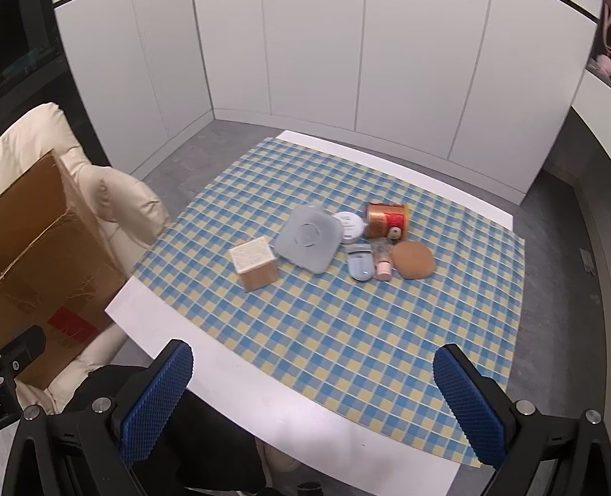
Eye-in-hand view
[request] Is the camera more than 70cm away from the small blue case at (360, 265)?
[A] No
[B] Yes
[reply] A
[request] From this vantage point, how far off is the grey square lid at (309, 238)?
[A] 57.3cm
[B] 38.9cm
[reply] B
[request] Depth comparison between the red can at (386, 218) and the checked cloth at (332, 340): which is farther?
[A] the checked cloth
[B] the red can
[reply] B
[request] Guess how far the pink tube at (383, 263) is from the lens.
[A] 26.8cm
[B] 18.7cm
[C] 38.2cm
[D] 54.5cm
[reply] C
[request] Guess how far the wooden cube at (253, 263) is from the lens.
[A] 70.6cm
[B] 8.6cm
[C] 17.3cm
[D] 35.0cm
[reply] D
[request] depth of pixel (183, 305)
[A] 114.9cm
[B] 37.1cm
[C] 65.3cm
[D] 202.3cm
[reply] B
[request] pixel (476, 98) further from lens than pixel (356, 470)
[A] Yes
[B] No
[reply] A
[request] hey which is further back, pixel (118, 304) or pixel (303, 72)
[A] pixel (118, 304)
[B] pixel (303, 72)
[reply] B
